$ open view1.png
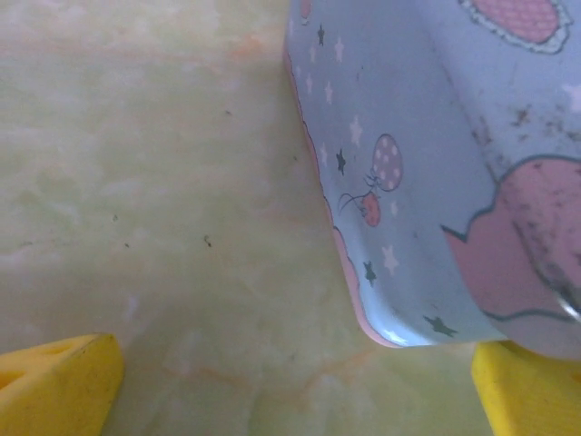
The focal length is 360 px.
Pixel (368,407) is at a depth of 4 inches.
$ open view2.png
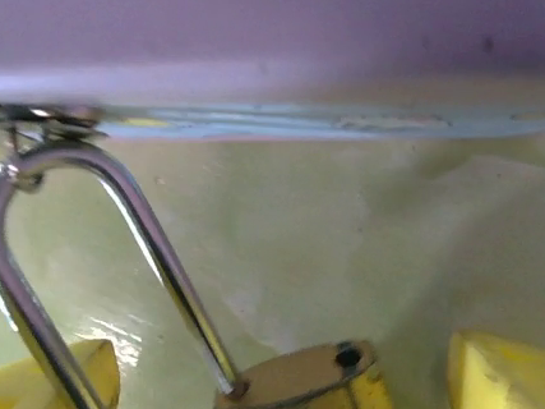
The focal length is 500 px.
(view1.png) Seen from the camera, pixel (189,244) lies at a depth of 4 inches.
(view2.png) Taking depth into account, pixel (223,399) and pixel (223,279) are 1 inch apart.
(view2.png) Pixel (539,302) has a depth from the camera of 4 inches.
